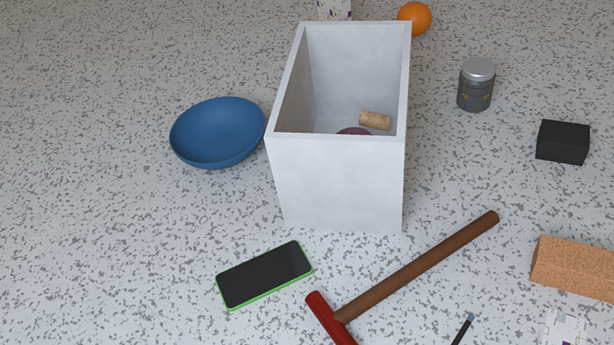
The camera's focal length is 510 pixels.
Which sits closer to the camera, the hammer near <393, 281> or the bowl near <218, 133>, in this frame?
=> The hammer.
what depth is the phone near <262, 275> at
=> 831 mm.
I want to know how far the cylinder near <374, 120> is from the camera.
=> 1003 mm.
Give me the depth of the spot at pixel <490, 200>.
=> 888 mm.
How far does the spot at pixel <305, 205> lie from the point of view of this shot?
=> 845 mm.
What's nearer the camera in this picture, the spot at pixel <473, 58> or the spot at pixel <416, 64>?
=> The spot at pixel <473, 58>.
